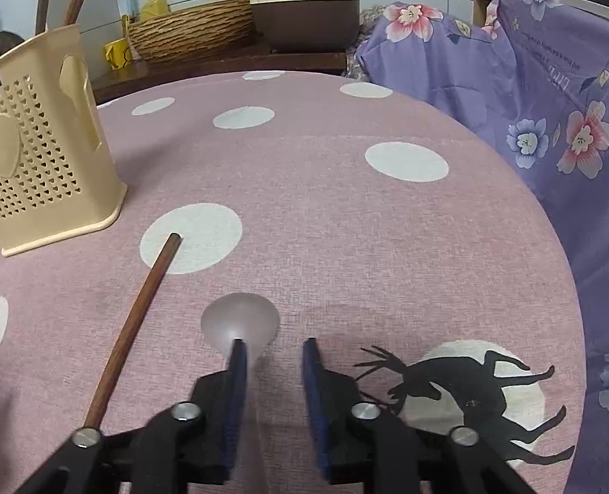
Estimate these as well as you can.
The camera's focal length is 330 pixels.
How far away from the viewer does the spot at pixel (255,109) sit?
The spot at pixel (255,109) sits about 369 millimeters away.
Pick the nearer of the spot at pixel (238,237) and the translucent spoon at (241,327).
The closer one is the translucent spoon at (241,327).
Give me the range from the camera to the wicker basket at (193,27).
Approximately 613 millimeters.
Quick one: depth of the cream perforated utensil holder at (27,161)?
I'd estimate 163 millimeters.
I'm checking: the spot at pixel (448,352) further than 110 millimeters from the camera?
yes
In this picture, how far from the camera is the spot at pixel (400,365)?
Roughly 135 millimeters.
Which is nearer in depth, the spot at pixel (550,237) or the spot at pixel (249,491)?
The spot at pixel (249,491), I think.
In this picture, how far from the camera is the spot at pixel (281,442)?
Close to 113 millimeters.
